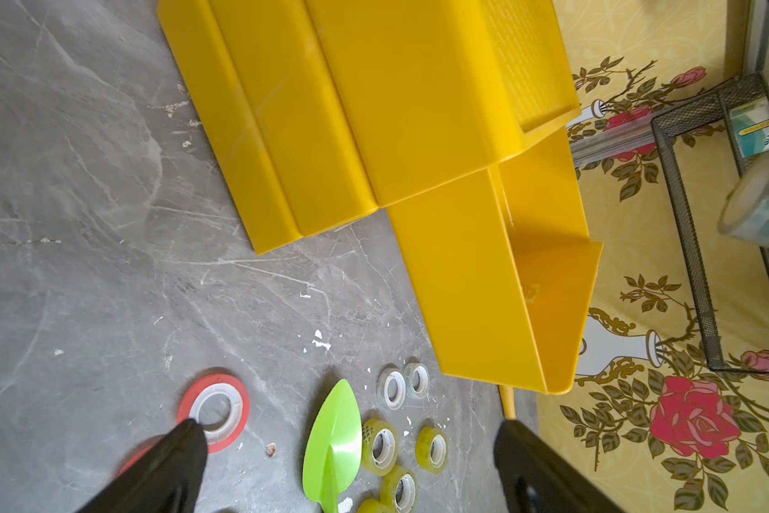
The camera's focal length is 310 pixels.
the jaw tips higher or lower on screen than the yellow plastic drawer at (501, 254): lower
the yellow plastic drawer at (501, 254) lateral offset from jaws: 7 centimeters to the right
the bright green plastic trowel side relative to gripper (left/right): left
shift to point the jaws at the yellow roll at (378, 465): 4 centimeters to the right; 24 centimeters down
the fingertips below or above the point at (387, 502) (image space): above
